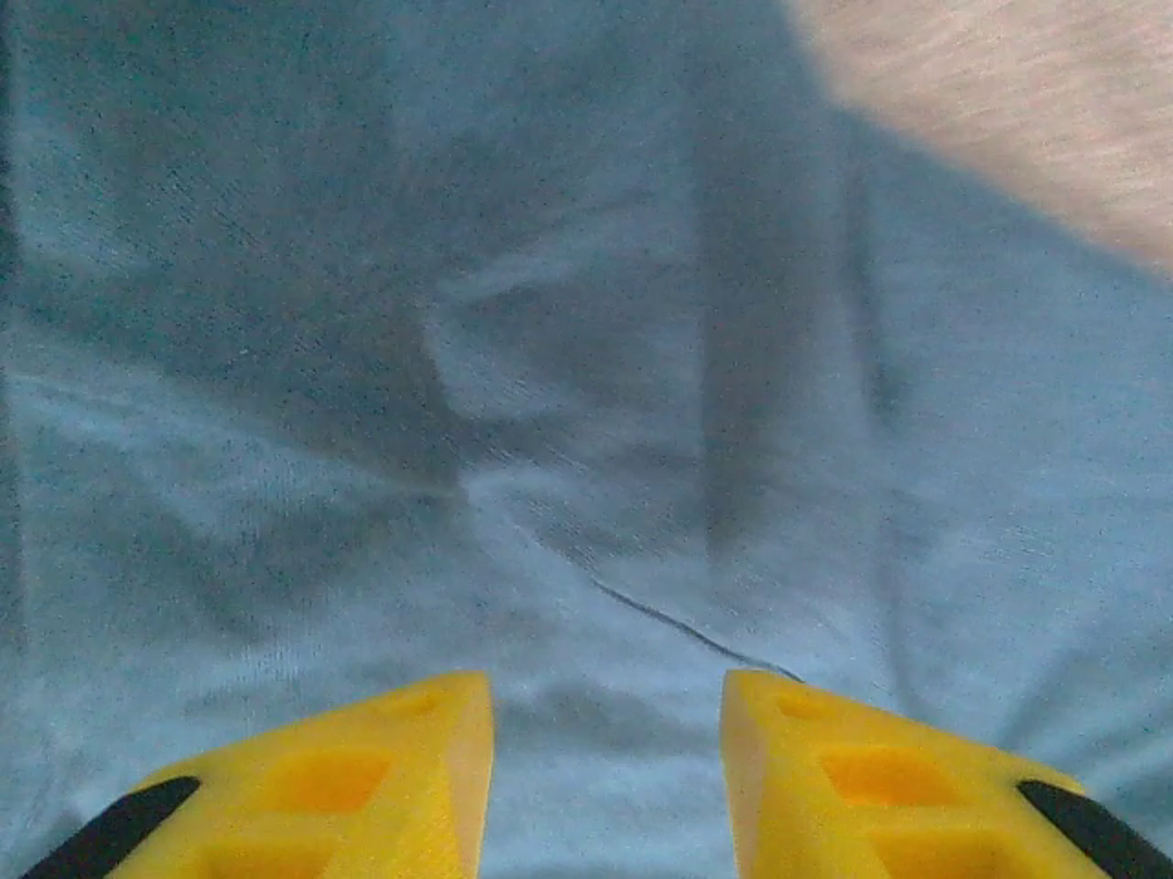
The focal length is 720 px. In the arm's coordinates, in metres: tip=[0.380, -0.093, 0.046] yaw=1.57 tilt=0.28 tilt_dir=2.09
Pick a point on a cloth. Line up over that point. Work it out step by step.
Cloth: pixel (605, 385)
Going straight down, the gripper lands at: (566, 609)
Error right in the picture ≈ 0.007 m
Error up in the picture ≈ 0.037 m
Picture right, in the arm's axes = (cos(yaw), sin(yaw)) = (cos(1.57), sin(1.57)) = (0.001, 1.000)
Picture up, in the arm's axes = (-sin(yaw), cos(yaw)) = (-1.000, 0.001)
Move = error right × picture right + error up × picture up = 0.007 × (0.001, 1.000) + 0.037 × (-1.000, 0.001) = (-0.037, 0.007) m
Goal = tip + move = (0.380, -0.093) + (-0.037, 0.007) = (0.343, -0.086) m
Distance to move = √((-0.037)² + 0.007²) = 0.038 m
Lined up to begin with (within 0.02 m)? 0.038 ≥ 0.02, so no
